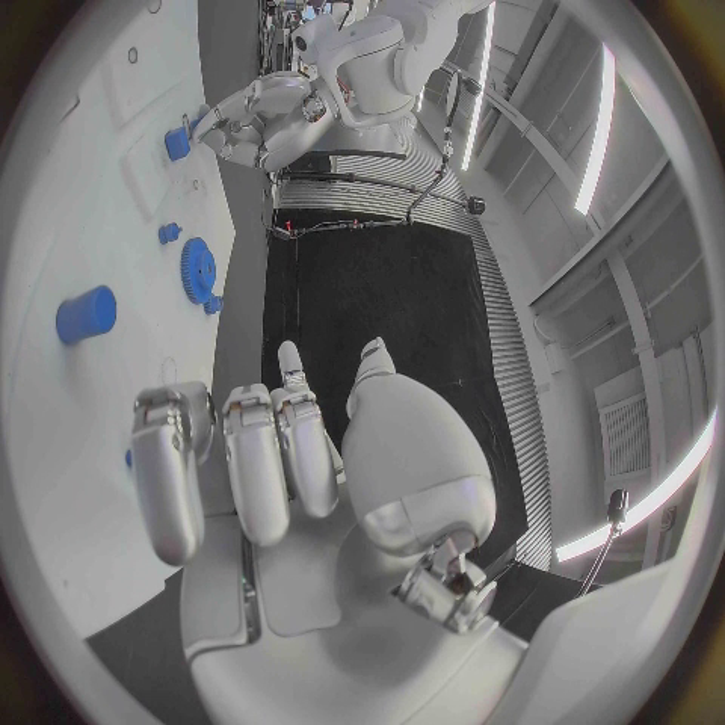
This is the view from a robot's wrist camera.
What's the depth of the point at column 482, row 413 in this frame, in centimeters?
The camera is 104.1cm from the point at column 482, row 413.

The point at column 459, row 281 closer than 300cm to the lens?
Yes

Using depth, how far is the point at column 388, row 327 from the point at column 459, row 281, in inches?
23.1in or so.

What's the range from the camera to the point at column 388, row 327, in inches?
It's 38.0in away.

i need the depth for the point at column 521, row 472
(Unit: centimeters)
I'd say 102.6cm.

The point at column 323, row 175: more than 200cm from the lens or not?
No

